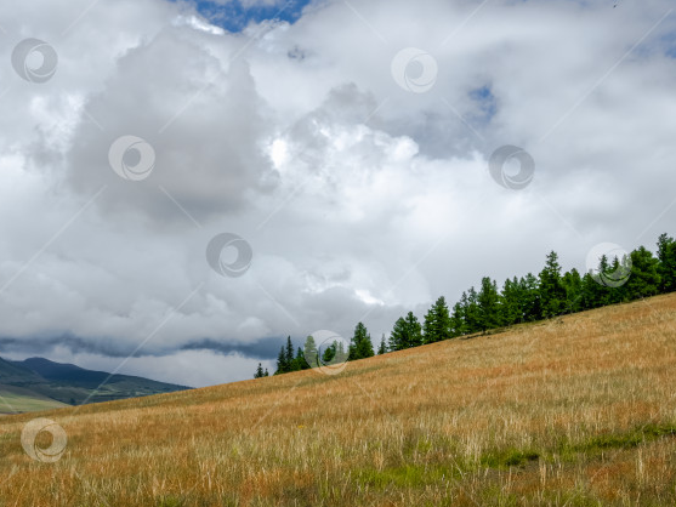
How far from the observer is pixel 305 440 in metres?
8.88

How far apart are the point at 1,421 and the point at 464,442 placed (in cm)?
3440

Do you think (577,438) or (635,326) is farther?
(635,326)

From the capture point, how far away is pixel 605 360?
21.5 m

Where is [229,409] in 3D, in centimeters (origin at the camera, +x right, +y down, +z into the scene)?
(-421, 624, 2069)

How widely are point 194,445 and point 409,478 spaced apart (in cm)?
528

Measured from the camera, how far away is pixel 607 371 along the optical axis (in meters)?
17.4

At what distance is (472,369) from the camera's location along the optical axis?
26481 millimetres

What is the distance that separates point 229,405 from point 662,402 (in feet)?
60.5

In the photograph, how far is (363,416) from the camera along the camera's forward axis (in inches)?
493

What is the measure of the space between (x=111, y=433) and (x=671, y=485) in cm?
1395

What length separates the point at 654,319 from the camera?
39720mm

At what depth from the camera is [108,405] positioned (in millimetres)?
42306

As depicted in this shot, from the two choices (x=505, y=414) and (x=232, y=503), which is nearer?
(x=232, y=503)

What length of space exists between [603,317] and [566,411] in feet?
158

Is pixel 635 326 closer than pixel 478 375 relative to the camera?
No

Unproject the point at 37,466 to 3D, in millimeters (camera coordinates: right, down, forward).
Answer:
(-4967, 3581, 9016)

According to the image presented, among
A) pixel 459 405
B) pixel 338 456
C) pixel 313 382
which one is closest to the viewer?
pixel 338 456

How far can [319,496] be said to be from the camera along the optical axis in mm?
5388

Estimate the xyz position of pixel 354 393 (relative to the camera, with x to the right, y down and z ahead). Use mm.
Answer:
(740, 5817, 20931)

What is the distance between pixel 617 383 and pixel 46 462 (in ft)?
44.3

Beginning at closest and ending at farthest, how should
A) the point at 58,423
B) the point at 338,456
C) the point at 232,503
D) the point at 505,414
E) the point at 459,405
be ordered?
the point at 232,503 < the point at 338,456 < the point at 505,414 < the point at 459,405 < the point at 58,423

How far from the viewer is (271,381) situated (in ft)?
156
